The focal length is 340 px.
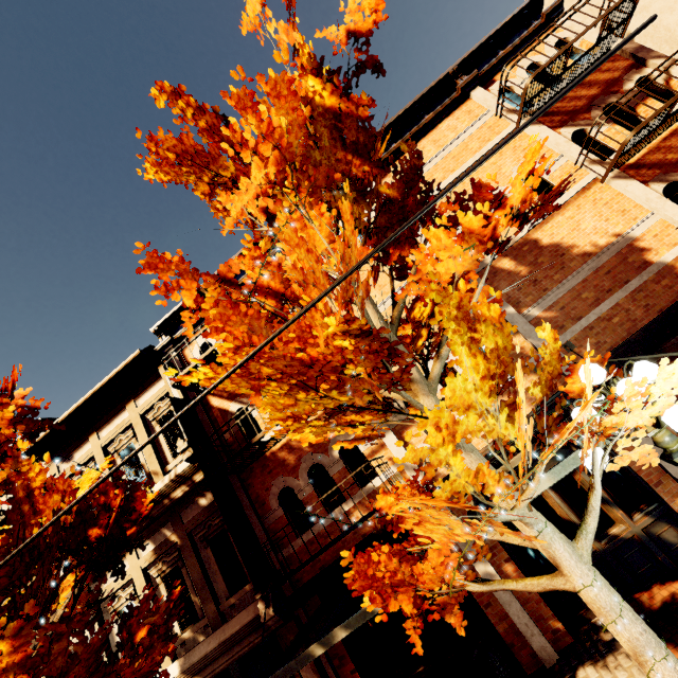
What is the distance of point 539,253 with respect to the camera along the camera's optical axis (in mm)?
8172

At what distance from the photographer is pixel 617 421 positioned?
297cm

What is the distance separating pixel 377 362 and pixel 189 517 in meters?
8.41

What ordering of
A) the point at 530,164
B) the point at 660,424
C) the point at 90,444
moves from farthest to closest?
the point at 90,444 → the point at 530,164 → the point at 660,424

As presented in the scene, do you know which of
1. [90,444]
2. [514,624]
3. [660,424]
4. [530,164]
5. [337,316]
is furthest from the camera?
[90,444]

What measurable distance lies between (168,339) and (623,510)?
474 inches

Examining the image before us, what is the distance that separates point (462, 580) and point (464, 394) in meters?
2.03

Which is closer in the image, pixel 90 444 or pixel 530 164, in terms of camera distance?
pixel 530 164

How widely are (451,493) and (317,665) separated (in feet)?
21.8

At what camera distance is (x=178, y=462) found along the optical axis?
9.53 m

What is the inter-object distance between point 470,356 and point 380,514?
320 centimetres

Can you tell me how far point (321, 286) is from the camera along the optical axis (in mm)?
3064

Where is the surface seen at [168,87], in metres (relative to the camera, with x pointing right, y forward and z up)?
(-2.30, 4.59, 3.41)

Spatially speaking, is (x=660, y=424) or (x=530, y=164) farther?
(x=530, y=164)

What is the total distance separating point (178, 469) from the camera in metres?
8.95

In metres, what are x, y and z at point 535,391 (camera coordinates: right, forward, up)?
(2.22, 3.82, -0.59)

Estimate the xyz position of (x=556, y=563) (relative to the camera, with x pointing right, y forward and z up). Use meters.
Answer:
(2.27, 3.53, -2.33)

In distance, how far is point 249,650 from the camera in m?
7.56

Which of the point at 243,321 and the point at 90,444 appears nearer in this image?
the point at 243,321

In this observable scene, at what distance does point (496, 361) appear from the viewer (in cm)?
360

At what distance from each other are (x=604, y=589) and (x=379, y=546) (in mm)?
2360

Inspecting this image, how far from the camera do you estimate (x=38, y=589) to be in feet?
17.0

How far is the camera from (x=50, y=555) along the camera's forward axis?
18.1 feet
